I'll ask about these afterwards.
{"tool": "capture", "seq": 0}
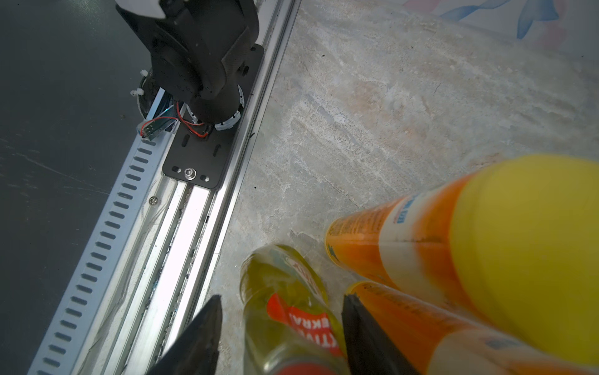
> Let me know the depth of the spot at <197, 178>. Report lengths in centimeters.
25.0 cm
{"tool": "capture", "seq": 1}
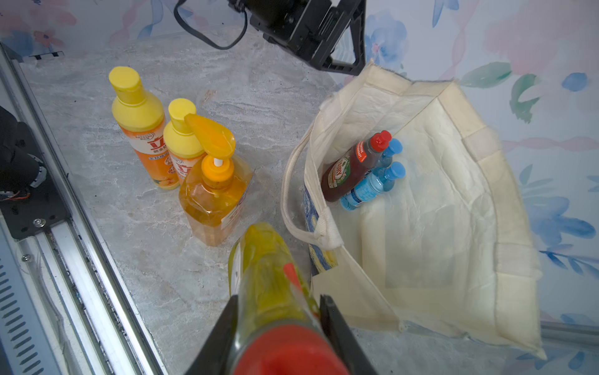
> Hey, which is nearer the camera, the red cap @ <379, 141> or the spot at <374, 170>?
The red cap @ <379, 141>
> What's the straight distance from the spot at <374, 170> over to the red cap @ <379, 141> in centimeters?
7.7 cm
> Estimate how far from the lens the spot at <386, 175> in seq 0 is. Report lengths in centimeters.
27.0 cm
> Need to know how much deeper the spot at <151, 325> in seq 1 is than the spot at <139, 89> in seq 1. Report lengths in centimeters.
10.9 cm
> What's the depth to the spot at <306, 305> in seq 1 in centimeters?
8.1 cm
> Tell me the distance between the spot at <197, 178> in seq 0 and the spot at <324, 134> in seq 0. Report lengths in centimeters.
16.9 cm
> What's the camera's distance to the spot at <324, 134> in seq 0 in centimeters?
27.9 cm
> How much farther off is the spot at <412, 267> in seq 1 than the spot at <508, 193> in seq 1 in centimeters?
9.6 cm
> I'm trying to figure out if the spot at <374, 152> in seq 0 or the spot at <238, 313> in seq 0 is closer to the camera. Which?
The spot at <238, 313> in seq 0
